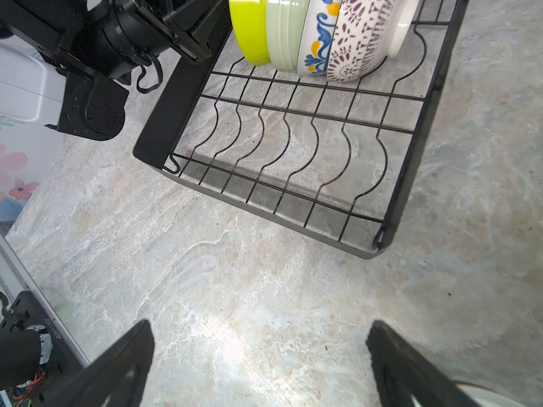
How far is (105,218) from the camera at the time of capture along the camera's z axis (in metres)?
0.361

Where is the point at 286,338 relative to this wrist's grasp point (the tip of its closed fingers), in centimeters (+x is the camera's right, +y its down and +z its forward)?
(1.8, 8.0, 14.2)

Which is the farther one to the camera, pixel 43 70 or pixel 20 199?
pixel 20 199

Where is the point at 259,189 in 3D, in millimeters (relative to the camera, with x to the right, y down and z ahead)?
(-16, -16, 288)

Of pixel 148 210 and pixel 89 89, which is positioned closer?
pixel 89 89

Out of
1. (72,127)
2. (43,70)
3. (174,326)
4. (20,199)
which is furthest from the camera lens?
(20,199)

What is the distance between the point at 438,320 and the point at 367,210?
0.352 ft

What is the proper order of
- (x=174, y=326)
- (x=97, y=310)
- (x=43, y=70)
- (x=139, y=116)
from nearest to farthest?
(x=43, y=70) < (x=174, y=326) < (x=97, y=310) < (x=139, y=116)

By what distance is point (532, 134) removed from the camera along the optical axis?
22.5cm

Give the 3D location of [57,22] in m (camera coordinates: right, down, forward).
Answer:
(-0.199, -0.157, 0.204)

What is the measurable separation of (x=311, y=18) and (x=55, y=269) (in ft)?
1.621

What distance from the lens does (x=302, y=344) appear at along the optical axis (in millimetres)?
232

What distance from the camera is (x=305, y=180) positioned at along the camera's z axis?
272 millimetres

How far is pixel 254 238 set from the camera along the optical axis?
0.903 feet

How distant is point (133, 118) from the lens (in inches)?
16.01

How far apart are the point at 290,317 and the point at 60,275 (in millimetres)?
377

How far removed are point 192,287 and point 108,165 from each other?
0.275 meters

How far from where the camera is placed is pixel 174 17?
0.210 metres

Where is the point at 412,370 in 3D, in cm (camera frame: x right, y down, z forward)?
(4.5, 5.0, 7.5)

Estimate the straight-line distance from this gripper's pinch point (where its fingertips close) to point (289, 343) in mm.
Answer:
164

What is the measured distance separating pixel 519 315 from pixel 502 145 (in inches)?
5.65

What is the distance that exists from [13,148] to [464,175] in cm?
73.7

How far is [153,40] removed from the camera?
0.235 m

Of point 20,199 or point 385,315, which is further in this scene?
point 20,199

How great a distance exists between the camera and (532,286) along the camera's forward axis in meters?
0.197

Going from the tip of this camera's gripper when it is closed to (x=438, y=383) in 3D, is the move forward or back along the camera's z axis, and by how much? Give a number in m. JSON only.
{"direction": "back", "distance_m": 0.028}

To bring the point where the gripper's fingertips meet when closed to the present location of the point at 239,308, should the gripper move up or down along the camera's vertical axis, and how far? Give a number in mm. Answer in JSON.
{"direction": "down", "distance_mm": 61}
